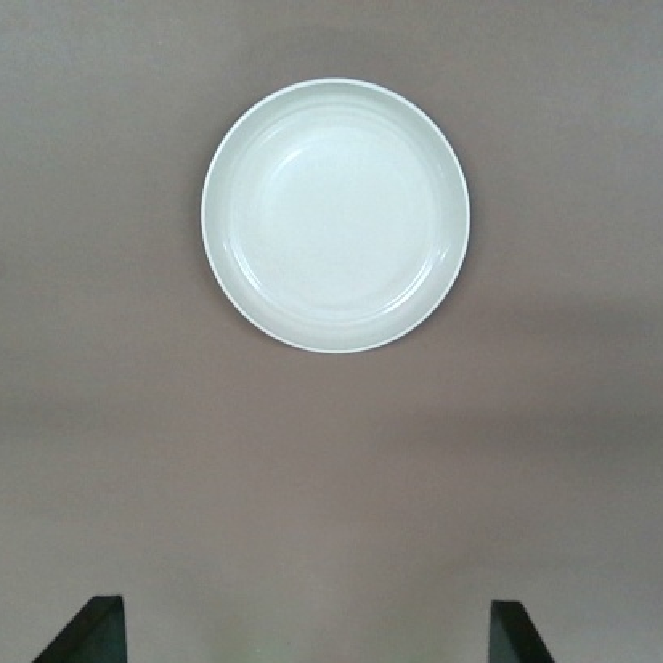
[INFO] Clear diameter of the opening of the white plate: 18.7 cm
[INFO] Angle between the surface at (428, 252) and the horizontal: 21°
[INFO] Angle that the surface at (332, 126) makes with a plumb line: 81°
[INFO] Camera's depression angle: 75°
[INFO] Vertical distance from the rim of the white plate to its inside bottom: 1.7 cm
